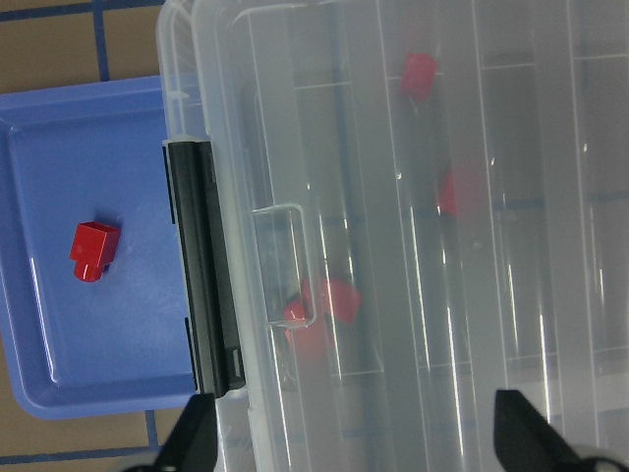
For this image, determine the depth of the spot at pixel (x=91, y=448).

49.8 cm

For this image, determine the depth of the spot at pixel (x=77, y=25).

45.1 cm

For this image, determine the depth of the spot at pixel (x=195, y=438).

12.2 cm

